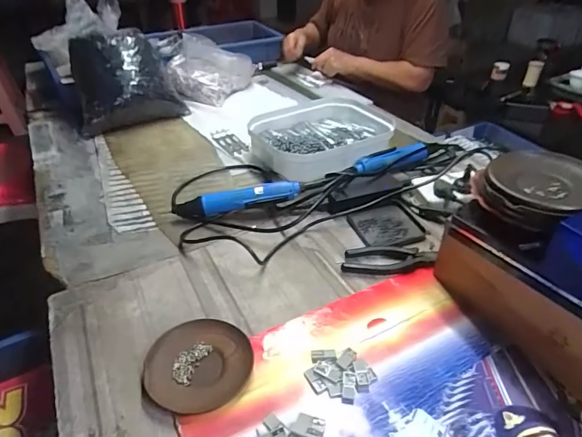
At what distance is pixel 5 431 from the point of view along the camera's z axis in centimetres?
56.5

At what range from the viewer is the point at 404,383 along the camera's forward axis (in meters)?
0.45

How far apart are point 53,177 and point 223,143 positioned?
352 mm

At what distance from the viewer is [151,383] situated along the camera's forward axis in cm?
43.0

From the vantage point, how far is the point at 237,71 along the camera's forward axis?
3.965 ft

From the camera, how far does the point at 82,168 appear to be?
32.53 inches

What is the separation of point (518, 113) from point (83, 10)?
1418mm

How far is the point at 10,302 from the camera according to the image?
1561 millimetres

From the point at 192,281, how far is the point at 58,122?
71.1 centimetres

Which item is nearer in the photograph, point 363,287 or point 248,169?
point 363,287

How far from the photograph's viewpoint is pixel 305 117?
0.94 metres

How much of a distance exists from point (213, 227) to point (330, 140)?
32.5cm

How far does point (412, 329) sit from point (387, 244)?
160 millimetres

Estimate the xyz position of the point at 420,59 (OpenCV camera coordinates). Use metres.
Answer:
(0.372, -0.457, 1.169)

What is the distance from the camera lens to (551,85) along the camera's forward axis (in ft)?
5.00

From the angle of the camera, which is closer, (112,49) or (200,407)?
(200,407)

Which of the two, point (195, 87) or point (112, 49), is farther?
point (195, 87)

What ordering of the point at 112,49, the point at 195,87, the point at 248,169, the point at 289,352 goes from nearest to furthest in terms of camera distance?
the point at 289,352
the point at 248,169
the point at 112,49
the point at 195,87

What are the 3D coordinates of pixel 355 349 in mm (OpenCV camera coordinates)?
(76, 153, 476)

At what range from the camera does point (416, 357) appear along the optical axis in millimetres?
473

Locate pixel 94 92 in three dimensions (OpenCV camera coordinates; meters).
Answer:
(-0.471, -0.302, 0.973)

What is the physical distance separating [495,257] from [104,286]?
1.651 ft

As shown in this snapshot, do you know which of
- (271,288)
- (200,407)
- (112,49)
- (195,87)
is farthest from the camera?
(195,87)
